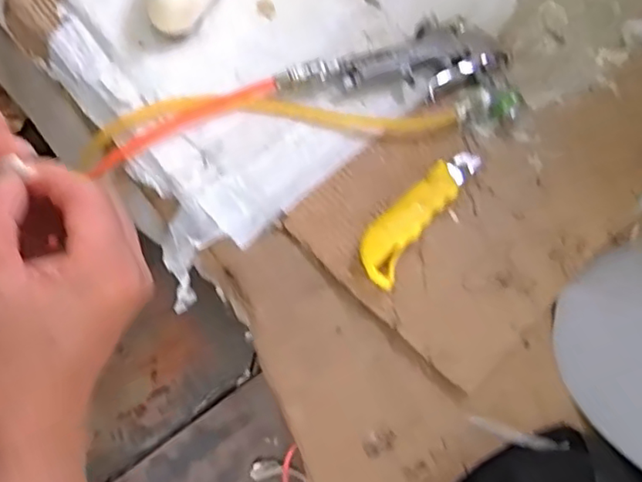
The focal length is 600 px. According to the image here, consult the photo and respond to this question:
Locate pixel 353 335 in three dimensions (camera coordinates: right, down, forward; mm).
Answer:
(27, 79, 501)

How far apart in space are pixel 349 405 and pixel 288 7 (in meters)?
0.394

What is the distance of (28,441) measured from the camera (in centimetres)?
22.7

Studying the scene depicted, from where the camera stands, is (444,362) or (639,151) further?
(639,151)

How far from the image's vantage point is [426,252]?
525 mm

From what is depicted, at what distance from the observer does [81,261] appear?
240 mm

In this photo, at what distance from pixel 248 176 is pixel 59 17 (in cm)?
25.1

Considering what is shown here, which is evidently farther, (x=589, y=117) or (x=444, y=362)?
(x=589, y=117)

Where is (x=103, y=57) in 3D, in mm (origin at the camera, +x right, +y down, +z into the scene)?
(-204, -173, 568)

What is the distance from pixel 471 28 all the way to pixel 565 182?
0.183 m

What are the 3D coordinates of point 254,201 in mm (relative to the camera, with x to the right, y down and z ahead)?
(-59, -34, 532)

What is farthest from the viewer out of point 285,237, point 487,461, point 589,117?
point 589,117

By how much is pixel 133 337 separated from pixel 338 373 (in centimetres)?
79.9

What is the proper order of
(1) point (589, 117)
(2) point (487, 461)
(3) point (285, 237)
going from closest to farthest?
(2) point (487, 461) < (3) point (285, 237) < (1) point (589, 117)

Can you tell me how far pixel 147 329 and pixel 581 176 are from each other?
0.891 meters

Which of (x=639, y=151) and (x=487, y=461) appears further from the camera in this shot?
(x=639, y=151)

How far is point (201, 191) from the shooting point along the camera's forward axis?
528mm

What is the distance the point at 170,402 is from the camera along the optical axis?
116.8 cm

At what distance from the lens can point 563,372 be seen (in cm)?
49.2

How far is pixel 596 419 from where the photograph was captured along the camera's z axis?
1.558 feet

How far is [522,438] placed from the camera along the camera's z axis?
0.477 meters

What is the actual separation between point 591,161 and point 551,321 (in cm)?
16.4

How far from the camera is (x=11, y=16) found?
1.975 ft
